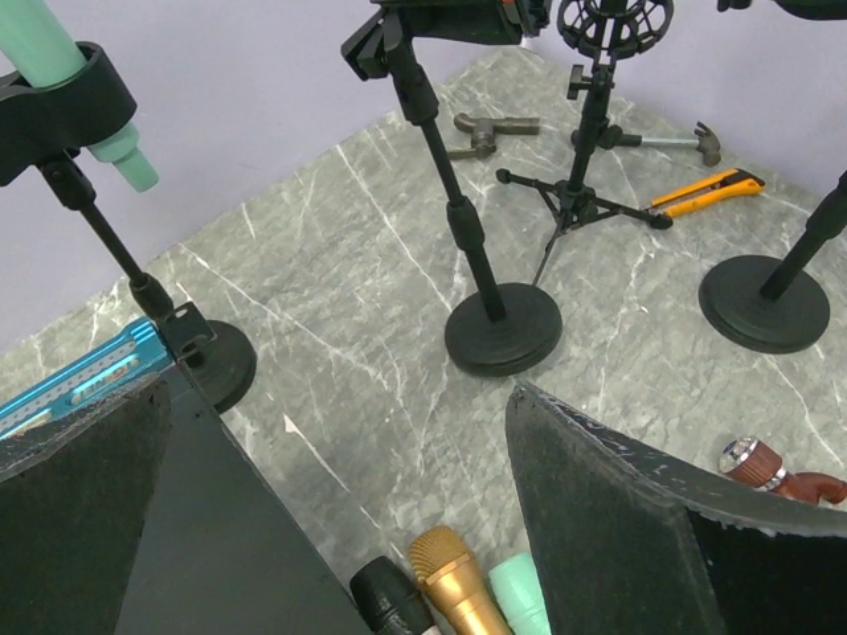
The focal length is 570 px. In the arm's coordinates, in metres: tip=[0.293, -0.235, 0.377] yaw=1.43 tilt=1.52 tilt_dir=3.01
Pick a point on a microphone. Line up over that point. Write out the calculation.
Microphone: pixel (446, 568)
Where the gripper would land: (397, 611)
Gap right in the image: about 0.037 m
Gap up in the image: about 0.027 m
Image right, in the arm's axes = (cos(yaw), sin(yaw)) = (cos(1.43), sin(1.43)) = (0.140, 0.990)
Image up, in the arm's axes = (-sin(yaw), cos(yaw)) = (-0.990, 0.140)
Move = gap right * image right + gap up * image up = 0.037 * (0.140, 0.990) + 0.027 * (-0.990, 0.140) = (-0.022, 0.040) m
New position = tip + move = (0.293, -0.235) + (-0.022, 0.040) = (0.271, -0.195) m
Distance to move = sqrt((-0.022)^2 + 0.040^2) = 0.046 m
Lined up already (within 0.02 m)? 0.046 >= 0.02, so no
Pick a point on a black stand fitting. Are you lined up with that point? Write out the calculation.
Black stand fitting: pixel (17, 126)
Where the gripper would land: (397, 611)
Gap right in the image: about -0.193 m
Gap up in the image: about 0.198 m
Image right, in the arm's axes = (cos(yaw), sin(yaw)) = (cos(1.43), sin(1.43)) = (0.140, 0.990)
Image up, in the arm's axes = (-sin(yaw), cos(yaw)) = (-0.990, 0.140)
Move = gap right * image right + gap up * image up = -0.193 * (0.140, 0.990) + 0.198 * (-0.990, 0.140) = (-0.223, -0.163) m
New position = tip + move = (0.293, -0.235) + (-0.223, -0.163) = (0.070, -0.398) m
Distance to move = sqrt((-0.223)^2 + (-0.163)^2) = 0.276 m
Lined up (within 0.02 m)? 0.276 >= 0.02, so no
